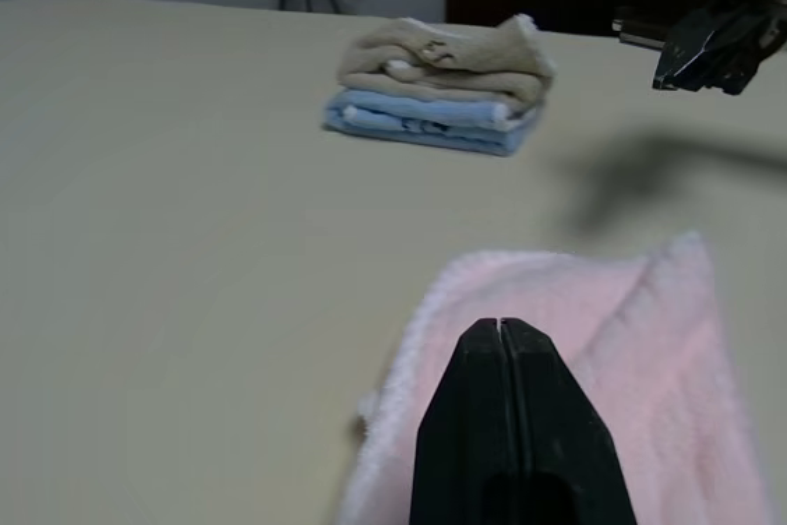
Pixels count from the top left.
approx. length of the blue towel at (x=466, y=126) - 17 centimeters
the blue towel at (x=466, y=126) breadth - 3 centimeters
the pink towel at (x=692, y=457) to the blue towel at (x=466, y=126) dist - 32 centimeters
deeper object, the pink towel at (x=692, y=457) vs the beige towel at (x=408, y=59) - the beige towel
